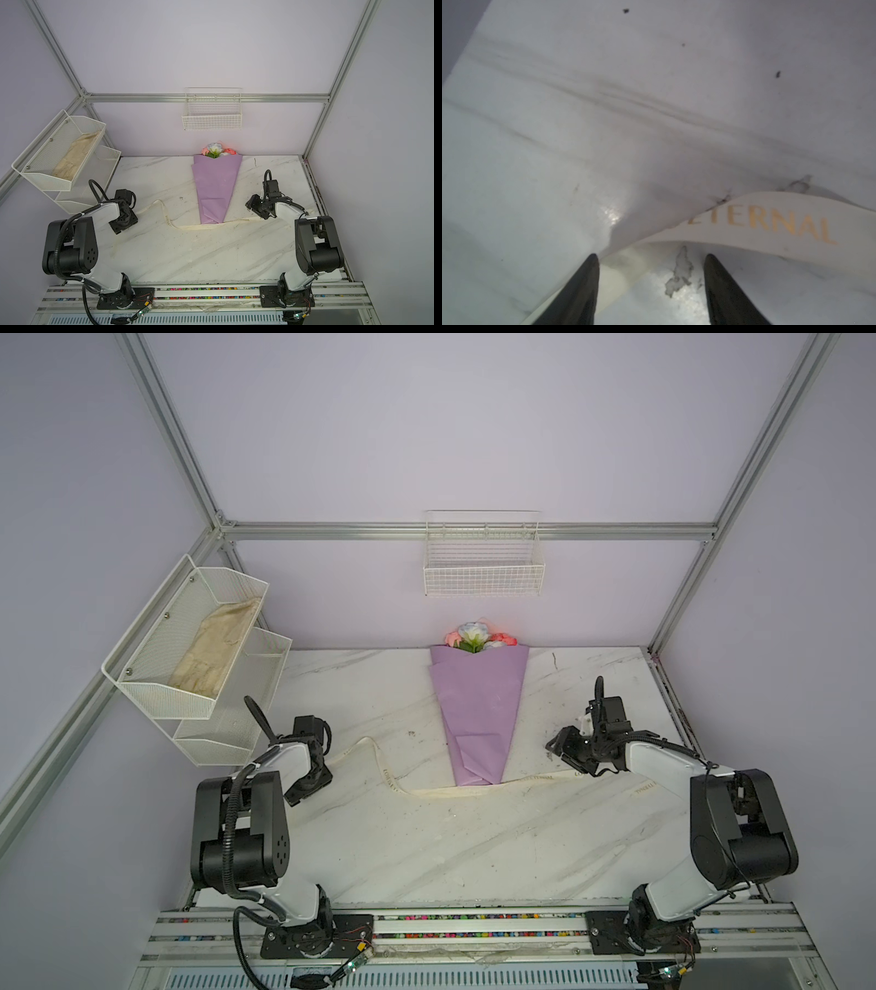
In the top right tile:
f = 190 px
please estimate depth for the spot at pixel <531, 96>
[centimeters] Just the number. 10.4
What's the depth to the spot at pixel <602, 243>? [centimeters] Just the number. 10.7
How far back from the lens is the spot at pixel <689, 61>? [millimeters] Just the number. 90
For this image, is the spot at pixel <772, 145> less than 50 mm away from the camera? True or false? false
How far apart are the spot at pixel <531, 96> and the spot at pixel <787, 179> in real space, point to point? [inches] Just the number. 5.5
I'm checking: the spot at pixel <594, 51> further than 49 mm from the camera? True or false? true
